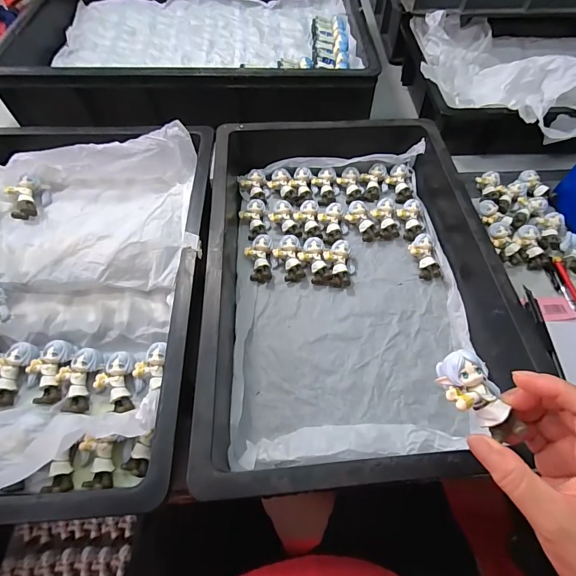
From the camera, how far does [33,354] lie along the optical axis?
0.412m

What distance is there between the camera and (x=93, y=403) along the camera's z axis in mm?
397

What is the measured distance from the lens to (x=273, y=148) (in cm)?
54.8

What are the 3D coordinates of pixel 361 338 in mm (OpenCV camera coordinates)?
(88, 58, 417)

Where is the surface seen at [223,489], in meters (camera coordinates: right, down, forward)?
(-0.046, 0.146, 0.271)

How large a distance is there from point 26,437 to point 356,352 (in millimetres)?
334

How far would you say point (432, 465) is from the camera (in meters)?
0.276

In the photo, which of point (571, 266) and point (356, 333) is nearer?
point (356, 333)

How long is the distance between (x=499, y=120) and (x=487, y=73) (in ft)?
0.367

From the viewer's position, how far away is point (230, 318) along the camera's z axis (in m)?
0.408

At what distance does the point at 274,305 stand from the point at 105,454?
222 mm

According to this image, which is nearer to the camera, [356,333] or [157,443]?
[157,443]

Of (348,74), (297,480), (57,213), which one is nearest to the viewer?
(297,480)

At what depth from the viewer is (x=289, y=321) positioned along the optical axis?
431 millimetres

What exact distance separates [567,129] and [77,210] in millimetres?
712

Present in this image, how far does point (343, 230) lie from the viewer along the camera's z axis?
50.2 cm

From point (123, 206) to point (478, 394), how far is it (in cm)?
43.4

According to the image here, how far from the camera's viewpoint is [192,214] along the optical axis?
41.2 centimetres

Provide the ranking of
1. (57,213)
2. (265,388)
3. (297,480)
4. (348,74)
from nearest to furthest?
(297,480)
(265,388)
(57,213)
(348,74)

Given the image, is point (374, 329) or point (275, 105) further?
point (275, 105)

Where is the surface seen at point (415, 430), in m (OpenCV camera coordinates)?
(0.125, 0.138, 0.347)

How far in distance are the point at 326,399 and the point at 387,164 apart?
0.365 metres

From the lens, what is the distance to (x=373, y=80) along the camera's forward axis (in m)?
0.533
